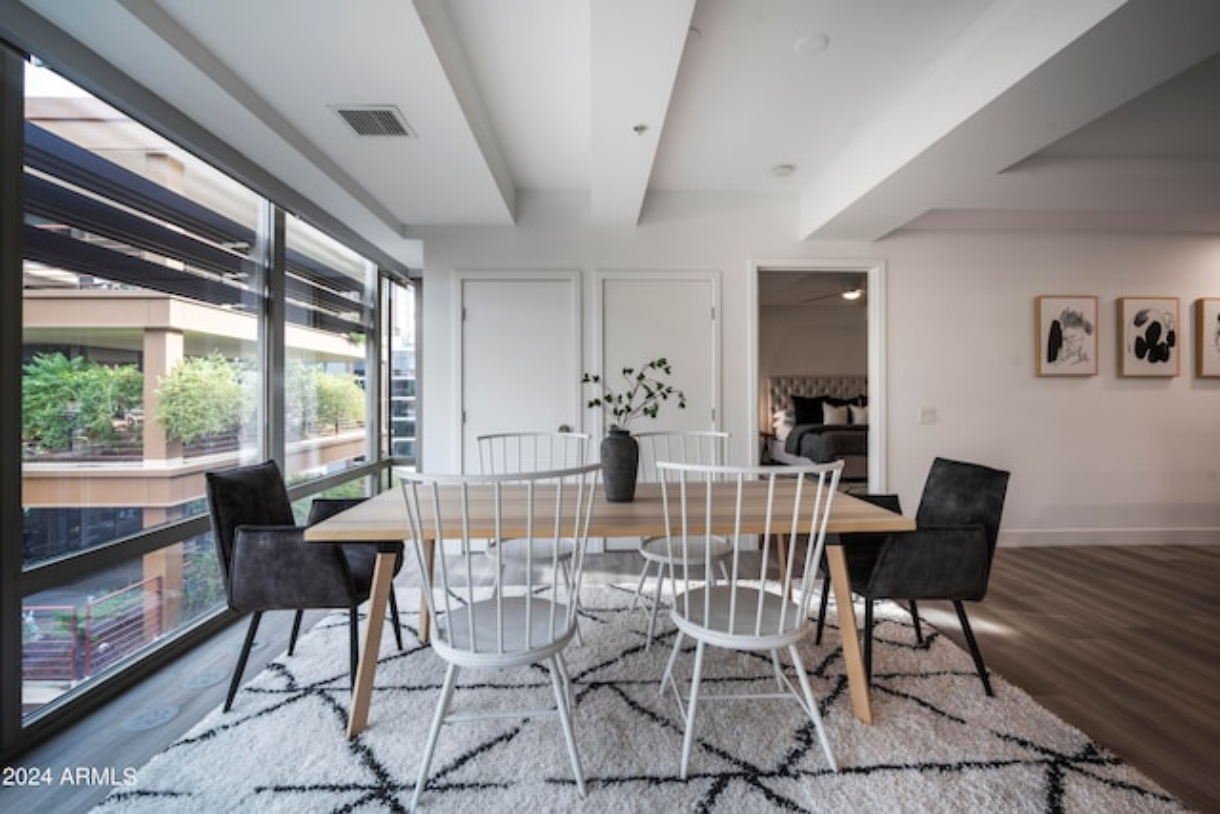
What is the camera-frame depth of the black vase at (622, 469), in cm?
210.4
